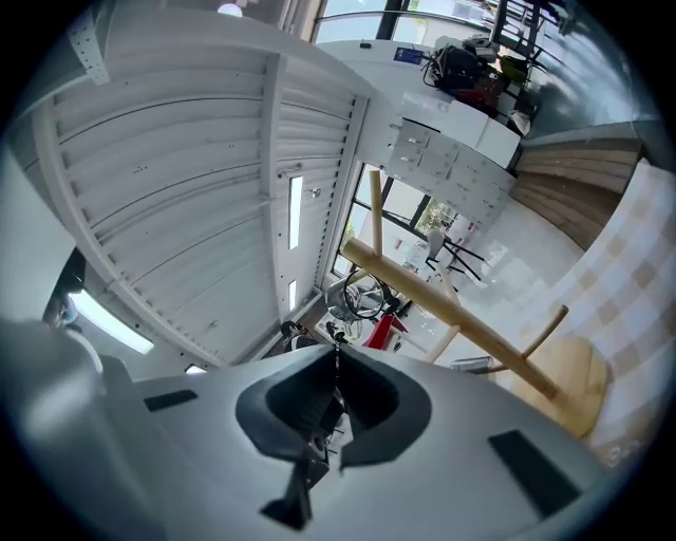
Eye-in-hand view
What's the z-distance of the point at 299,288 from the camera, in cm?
Approximately 468.5 centimetres.

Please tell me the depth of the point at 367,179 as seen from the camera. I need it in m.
It's 3.234 metres away.

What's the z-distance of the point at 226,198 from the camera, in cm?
Roughly 154.5 centimetres from the viewpoint.

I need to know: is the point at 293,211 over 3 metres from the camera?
no

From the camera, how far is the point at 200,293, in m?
I'd estimate 1.838 metres.

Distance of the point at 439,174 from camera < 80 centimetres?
no

